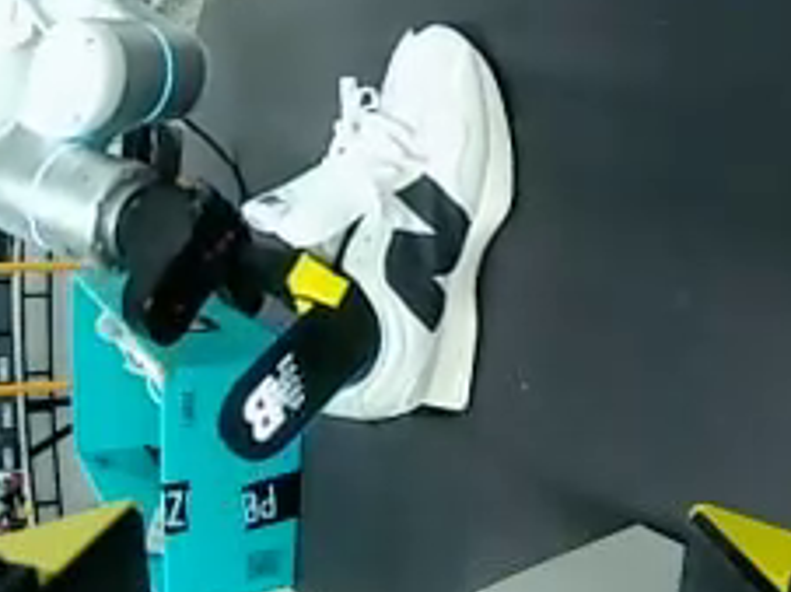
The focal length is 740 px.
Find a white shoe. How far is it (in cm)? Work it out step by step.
Pixel: (414, 173)
Opposite edges: (344, 83), (471, 391)
Span in the image = √((471 - 344)² + (391 - 83)²) = 333 px
Actual span ≈ 24.6 cm
Depth = focal length × actual span / span in the image = 740 × 24.6 / 333 = 54.7 cm
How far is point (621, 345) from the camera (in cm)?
44.0
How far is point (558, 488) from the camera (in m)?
0.479
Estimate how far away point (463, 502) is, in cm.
55.5
